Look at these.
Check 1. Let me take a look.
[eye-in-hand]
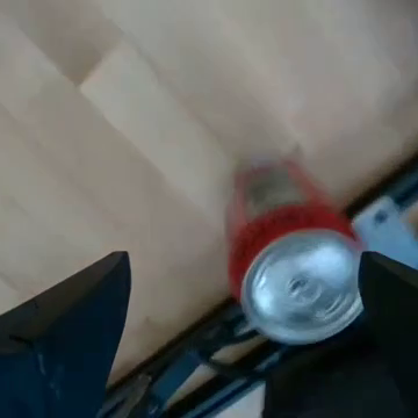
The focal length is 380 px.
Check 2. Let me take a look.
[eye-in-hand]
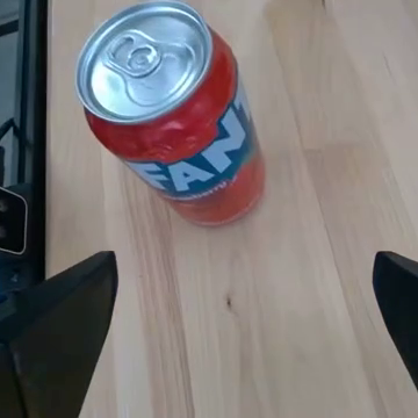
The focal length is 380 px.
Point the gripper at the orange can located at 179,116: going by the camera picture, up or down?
up
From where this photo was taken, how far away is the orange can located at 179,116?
13.3 cm
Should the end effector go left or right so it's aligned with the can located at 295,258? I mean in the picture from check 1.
right
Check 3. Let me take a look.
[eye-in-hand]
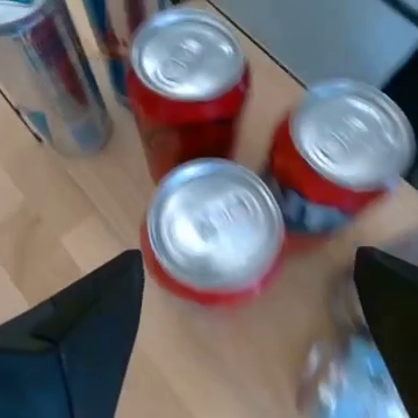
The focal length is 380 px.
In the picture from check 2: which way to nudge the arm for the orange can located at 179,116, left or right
left
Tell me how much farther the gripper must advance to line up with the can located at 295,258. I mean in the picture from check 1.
4.4 cm
